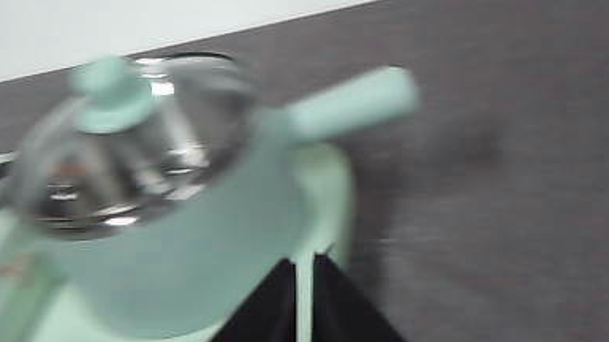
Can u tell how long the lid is 14.7 cm
